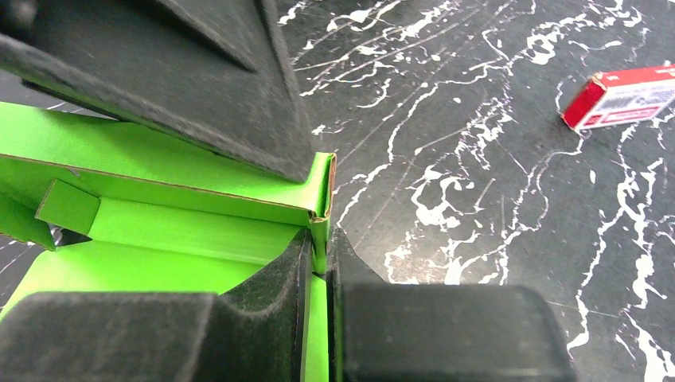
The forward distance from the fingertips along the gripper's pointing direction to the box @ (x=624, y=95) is 4.3 inches.
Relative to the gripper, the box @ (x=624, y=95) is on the right.
